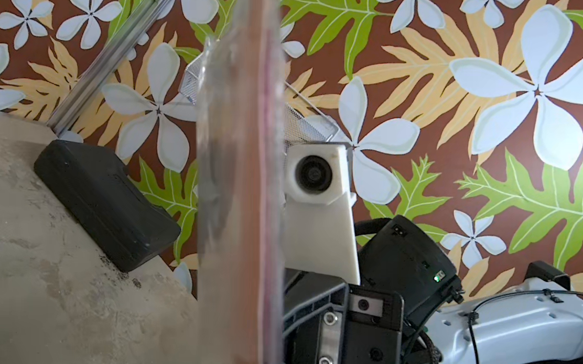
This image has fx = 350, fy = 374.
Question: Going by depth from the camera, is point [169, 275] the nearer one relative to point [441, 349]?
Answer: No.

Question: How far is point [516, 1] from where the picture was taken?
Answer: 71.0 cm.

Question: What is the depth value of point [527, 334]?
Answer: 35.4 cm.

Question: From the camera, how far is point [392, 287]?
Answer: 27.1 cm.

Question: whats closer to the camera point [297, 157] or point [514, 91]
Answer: Point [297, 157].

